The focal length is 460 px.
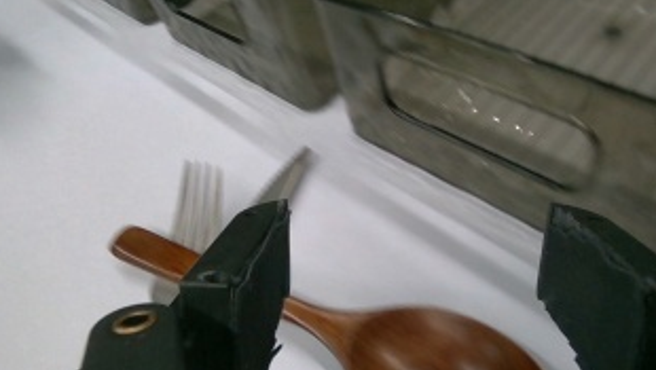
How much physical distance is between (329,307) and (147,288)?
82 millimetres

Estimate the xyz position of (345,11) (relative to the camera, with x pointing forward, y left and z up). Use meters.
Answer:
(0.166, -0.007, 0.062)

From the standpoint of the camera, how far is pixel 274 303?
0.085 metres

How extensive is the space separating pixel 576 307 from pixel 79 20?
420 millimetres

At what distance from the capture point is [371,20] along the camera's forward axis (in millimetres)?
159

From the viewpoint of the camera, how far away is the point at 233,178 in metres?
0.230

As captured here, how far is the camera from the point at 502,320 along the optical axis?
15.6 cm

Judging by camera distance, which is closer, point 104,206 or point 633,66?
point 633,66

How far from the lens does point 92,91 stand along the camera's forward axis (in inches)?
12.38

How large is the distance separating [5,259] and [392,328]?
0.652 ft

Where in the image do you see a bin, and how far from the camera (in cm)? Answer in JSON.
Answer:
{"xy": [557, 81], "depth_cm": 11.9}

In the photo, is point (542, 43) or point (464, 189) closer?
point (464, 189)

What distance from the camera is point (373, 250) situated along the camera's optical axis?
0.604 ft

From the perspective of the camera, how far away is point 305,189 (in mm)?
214

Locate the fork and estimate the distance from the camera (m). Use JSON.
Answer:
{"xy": [197, 199], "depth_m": 0.228}

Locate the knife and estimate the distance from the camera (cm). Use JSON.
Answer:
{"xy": [286, 176], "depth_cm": 21.8}

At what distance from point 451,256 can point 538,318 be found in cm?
3.8

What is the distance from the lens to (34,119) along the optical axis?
1.021 ft

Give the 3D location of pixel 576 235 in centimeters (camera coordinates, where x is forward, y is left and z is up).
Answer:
(8.2, -4.6, -0.9)

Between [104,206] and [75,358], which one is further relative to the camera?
[104,206]
